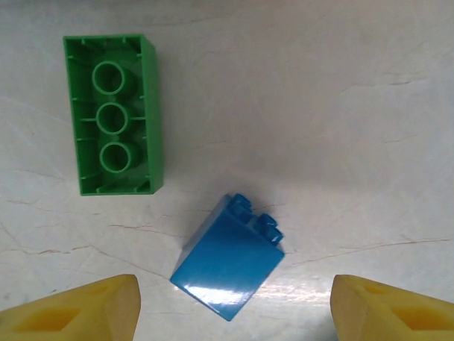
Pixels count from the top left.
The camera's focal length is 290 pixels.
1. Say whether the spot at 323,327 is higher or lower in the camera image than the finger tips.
lower
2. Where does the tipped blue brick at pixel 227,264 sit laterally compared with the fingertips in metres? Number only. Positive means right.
-0.003
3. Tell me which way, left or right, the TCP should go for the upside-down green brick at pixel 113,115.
left
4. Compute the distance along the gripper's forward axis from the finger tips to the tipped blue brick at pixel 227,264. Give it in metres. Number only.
0.024
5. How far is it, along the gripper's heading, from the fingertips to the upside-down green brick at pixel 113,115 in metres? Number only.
0.057
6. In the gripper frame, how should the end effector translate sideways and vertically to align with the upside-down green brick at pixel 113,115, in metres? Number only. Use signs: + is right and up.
(-0.052, 0.042)
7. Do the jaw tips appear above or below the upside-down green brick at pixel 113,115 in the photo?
below
